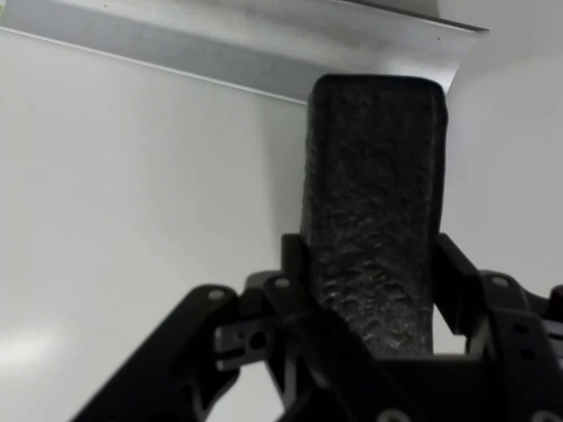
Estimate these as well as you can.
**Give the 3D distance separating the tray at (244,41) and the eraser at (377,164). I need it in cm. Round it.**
14 centimetres

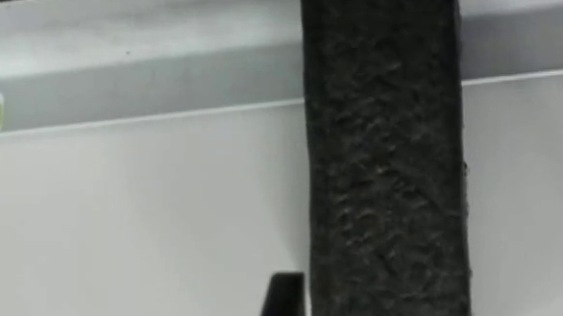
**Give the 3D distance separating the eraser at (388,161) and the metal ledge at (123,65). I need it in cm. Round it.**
13 centimetres

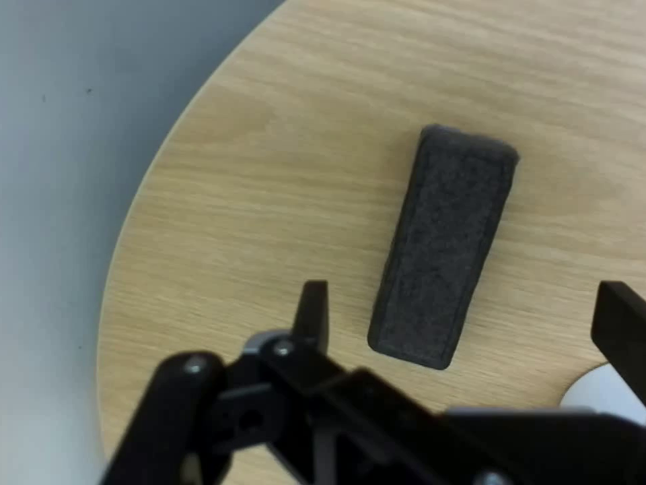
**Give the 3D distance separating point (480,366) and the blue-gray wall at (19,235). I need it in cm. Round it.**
33 centimetres

